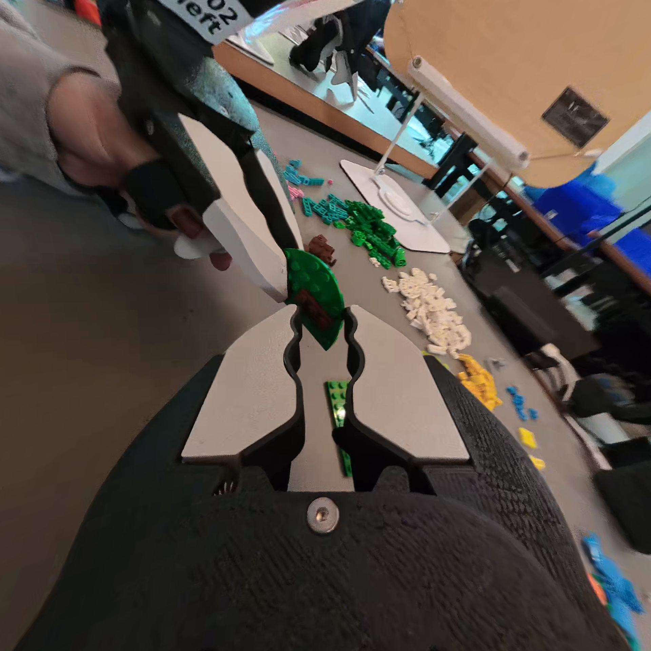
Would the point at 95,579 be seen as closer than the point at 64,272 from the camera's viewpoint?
Yes

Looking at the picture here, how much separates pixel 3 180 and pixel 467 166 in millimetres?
2256

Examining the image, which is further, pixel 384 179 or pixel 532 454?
pixel 384 179

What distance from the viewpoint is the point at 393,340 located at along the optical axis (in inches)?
4.01

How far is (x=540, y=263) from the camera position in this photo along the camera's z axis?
161.0 cm

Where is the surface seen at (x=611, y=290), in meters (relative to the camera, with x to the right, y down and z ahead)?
(1.300, -0.161, 1.243)

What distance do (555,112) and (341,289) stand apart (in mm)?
382

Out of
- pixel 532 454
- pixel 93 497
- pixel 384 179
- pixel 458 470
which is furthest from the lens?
pixel 384 179

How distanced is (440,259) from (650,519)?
388 mm

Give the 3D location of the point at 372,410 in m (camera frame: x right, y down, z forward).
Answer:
(0.013, 0.023, 0.075)

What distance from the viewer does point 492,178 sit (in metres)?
1.69

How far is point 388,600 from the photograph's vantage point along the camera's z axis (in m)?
0.04

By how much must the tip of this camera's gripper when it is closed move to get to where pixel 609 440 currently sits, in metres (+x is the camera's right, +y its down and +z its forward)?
(0.413, 0.175, 0.253)

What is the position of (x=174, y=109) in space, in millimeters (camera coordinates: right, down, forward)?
(-65, -93, 118)

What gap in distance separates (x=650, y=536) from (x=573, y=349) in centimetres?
26.2

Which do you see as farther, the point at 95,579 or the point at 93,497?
the point at 93,497

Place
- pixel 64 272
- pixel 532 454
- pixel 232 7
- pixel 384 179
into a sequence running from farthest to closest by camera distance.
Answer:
pixel 384 179 → pixel 532 454 → pixel 64 272 → pixel 232 7

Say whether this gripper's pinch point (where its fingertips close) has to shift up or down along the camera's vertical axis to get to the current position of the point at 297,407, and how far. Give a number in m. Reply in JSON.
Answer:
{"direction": "down", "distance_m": 0.031}

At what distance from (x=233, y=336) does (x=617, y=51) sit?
0.55 meters

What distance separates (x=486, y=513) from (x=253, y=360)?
72 millimetres

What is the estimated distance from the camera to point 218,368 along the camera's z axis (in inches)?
3.49

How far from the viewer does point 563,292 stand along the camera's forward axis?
1.61 metres

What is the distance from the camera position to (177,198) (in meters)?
0.13

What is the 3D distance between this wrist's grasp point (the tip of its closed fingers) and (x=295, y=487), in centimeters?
10.2

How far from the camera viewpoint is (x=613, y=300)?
4.041ft

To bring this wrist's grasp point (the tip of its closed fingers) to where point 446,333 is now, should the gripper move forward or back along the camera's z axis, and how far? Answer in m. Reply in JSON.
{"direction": "forward", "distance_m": 0.180}

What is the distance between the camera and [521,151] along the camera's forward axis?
36.5 centimetres
